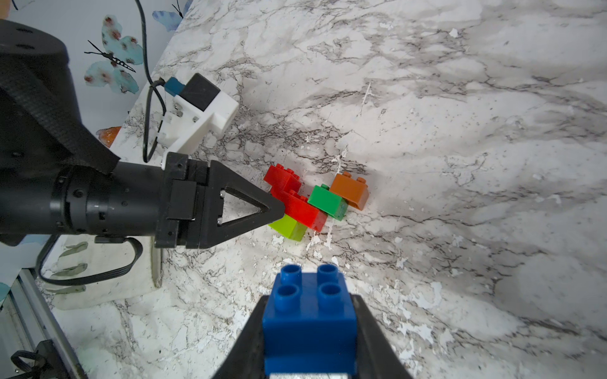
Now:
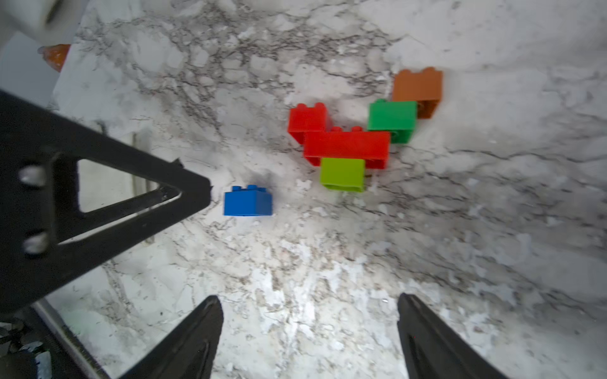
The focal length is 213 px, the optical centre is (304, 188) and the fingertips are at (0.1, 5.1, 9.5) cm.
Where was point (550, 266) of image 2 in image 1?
[457, 309]
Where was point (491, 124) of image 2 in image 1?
[409, 196]
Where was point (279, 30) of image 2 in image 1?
[266, 124]
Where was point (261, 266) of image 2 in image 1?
[243, 308]
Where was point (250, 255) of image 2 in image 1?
[234, 298]
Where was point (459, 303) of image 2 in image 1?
[392, 341]
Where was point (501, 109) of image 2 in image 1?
[415, 184]
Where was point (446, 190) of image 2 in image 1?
[379, 246]
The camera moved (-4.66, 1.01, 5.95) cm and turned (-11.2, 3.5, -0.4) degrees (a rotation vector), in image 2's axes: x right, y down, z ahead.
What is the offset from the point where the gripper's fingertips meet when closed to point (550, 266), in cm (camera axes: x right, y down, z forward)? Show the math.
Same point in image 1: (457, 309)
Lens distortion: small
Without the rotation = (457, 309) rotated by (11.2, -3.5, 0.4) degrees = (426, 256)
Parallax in x = 426 - 550 = -124 px
Pixels from centre = 426 - 304 = 122 px
Depth = (focal length * move right - pixels from centre * move ahead) / parallax = (213 * (-4.66) - 122 * 5.95) / (-124) = (-992.58 - 725.9) / (-124) = -1718.48 / (-124) = 13.9 cm
Right of the camera ~ 16.1 cm
Down from the camera ~ 4.8 cm
Offset = (right, down, depth) - fingertips = (16.1, 4.8, 13.9) - (0.1, 5.1, 9.5) = (16.0, -0.3, 4.4) cm
Between the fingers? no
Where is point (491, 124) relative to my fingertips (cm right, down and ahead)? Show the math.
Same point in image 1: (409, 196)
Lens distortion: small
Without the rotation = (409, 196) rotated by (11.2, -3.5, 0.4) degrees = (394, 155)
Parallax in x = 394 - 491 = -97 px
Pixels from centre = 394 - 304 = 90 px
Depth = (focal length * move right - pixels from centre * move ahead) / parallax = (213 * (-4.66) - 90 * 5.95) / (-97) = (-992.58 - 535.5) / (-97) = -1528.08 / (-97) = 15.8 cm
Right of the camera ~ 13.9 cm
Down from the camera ~ -4.4 cm
Offset = (right, down, depth) - fingertips = (13.9, -4.4, 15.8) - (0.1, 5.1, 9.5) = (13.8, -9.5, 6.3) cm
Between the fingers? no
